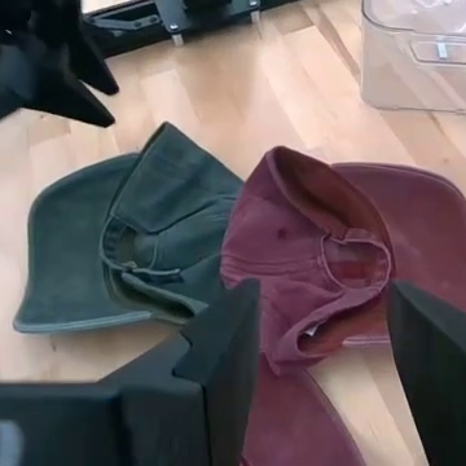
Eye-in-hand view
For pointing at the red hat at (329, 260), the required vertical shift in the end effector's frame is down.
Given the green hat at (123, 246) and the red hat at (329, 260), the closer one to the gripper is the red hat.
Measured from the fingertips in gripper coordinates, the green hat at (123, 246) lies 6.4 inches to the left, 3.6 inches down and 10.1 inches forward.
